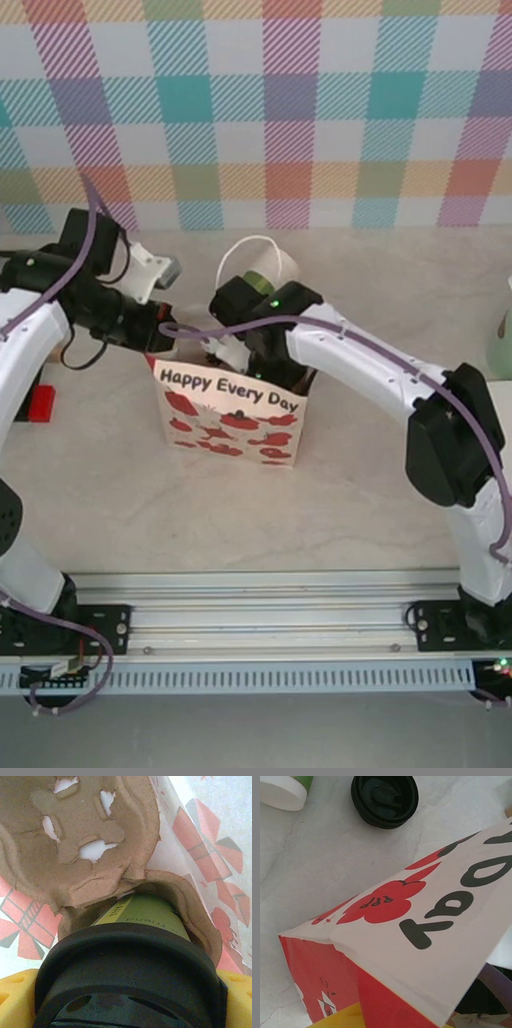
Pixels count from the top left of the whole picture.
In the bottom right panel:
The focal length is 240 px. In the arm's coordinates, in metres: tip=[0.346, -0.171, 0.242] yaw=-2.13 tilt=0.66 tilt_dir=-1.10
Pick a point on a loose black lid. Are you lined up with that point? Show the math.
Loose black lid: at (385, 799)
Where the gripper would land if lowered straight down: (311, 968)
Error right in the image ≈ 0.090 m
Error up in the image ≈ 0.226 m
Image right, in the arm's axes = (cos(yaw), sin(yaw)) = (cos(-2.13), sin(-2.13)) = (-0.531, -0.848)
Image up, in the arm's axes = (-sin(yaw), cos(yaw)) = (0.848, -0.531)
Move = error right × image right + error up × image up = 0.090 × (-0.531, -0.848) + 0.226 × (0.848, -0.531) = (0.144, -0.196) m
New position = tip + move = (0.346, -0.171) + (0.144, -0.196) = (0.490, -0.367) m
Distance to move = √(0.144² + (-0.196)²) = 0.243 m
Lined up (within 0.02 m)? 0.243 ≥ 0.02, so no
